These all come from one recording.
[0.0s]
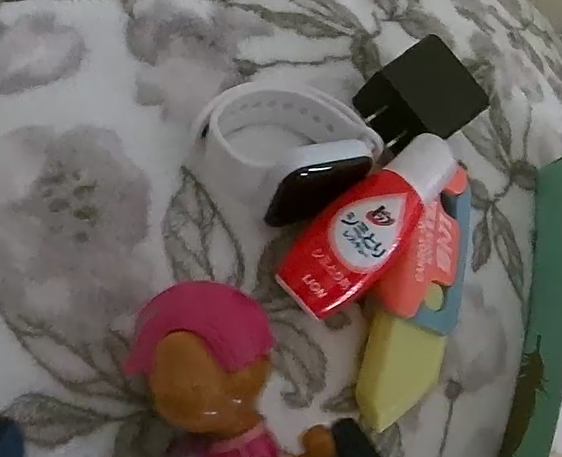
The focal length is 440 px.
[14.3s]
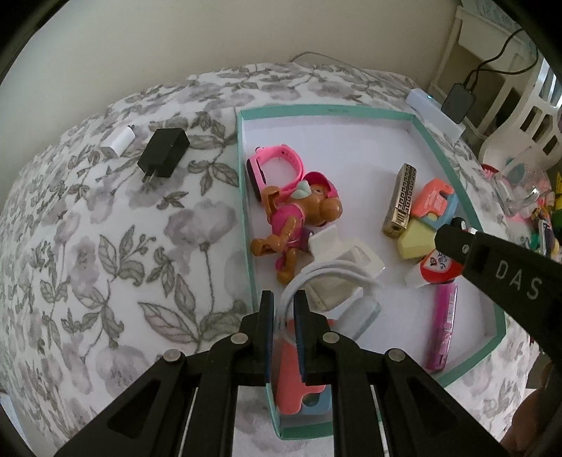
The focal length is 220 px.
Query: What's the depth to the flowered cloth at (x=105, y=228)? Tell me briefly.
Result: Depth: 18 cm.
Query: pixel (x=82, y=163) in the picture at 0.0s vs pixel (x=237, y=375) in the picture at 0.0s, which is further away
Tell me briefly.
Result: Pixel (x=82, y=163) in the picture at 0.0s, it's more distant.
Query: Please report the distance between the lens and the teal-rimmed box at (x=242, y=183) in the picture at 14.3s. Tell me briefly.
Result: It's about 17 cm away.
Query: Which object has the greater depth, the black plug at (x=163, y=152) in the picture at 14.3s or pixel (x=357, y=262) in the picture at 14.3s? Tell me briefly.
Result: Farther: the black plug at (x=163, y=152) in the picture at 14.3s
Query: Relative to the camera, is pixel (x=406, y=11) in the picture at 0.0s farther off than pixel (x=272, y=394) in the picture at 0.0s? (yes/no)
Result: Yes
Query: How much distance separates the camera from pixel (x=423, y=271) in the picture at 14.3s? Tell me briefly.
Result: Pixel (x=423, y=271) in the picture at 14.3s sits about 13 cm away.
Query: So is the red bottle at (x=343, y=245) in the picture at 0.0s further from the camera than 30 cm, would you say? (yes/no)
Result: No
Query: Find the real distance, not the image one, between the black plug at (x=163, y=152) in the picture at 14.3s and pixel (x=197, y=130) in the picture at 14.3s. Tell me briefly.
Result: 7 cm
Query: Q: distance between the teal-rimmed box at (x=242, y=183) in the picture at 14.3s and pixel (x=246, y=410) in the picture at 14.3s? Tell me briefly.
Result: ~18 cm
